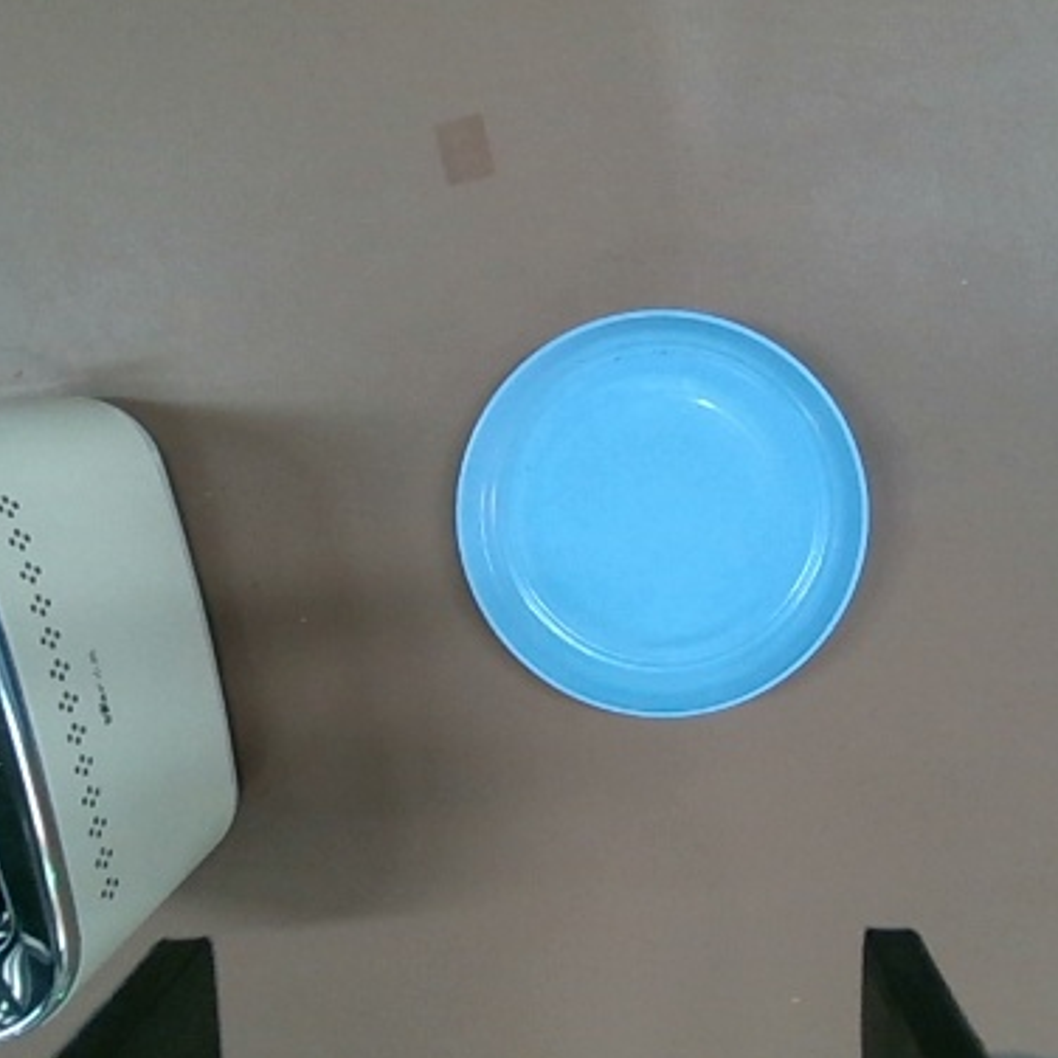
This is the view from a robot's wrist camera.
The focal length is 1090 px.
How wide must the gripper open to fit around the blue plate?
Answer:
Approx. 7.9 inches
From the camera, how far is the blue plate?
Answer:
Approx. 21.3 inches
